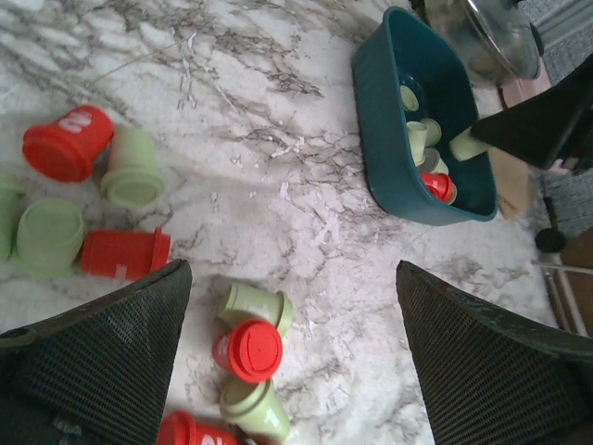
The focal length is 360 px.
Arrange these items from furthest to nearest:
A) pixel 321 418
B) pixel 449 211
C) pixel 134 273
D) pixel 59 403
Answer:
pixel 449 211 → pixel 321 418 → pixel 134 273 → pixel 59 403

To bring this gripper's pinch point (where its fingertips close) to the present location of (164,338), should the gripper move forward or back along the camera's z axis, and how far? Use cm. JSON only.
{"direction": "back", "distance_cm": 2.9}

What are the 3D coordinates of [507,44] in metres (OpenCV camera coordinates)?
(0.400, -0.341, 0.681)

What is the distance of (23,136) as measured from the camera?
20.8cm

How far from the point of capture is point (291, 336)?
276 millimetres

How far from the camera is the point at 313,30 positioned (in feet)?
1.333

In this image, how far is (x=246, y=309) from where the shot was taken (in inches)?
9.09

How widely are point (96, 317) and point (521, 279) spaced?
0.598 m

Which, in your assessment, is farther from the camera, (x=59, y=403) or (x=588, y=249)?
(x=588, y=249)

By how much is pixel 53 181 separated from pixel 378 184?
10.70 inches

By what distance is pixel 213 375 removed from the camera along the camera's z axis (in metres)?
0.233

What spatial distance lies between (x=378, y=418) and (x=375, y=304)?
9.6cm

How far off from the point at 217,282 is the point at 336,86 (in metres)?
0.263

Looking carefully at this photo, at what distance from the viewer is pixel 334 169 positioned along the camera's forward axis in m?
0.360

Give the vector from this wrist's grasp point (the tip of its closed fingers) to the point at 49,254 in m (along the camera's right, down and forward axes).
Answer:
(-0.111, -0.003, 0.021)

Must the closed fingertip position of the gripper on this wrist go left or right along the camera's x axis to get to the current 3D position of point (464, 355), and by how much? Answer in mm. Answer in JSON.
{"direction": "right", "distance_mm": 48}

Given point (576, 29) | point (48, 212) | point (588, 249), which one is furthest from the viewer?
point (576, 29)

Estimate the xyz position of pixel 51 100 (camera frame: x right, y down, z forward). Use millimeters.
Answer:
(-152, -76, 222)

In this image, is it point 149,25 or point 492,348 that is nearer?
point 492,348

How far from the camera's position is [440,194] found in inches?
15.90

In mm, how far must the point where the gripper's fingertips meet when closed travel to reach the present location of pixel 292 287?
143

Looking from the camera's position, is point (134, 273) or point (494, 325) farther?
point (134, 273)

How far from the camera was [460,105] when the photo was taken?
464 mm

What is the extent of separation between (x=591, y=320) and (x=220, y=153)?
0.584m

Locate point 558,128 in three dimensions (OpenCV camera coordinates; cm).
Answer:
(20.7, -7.5, 28.3)

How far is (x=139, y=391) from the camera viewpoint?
103 millimetres

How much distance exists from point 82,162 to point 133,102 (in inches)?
3.03
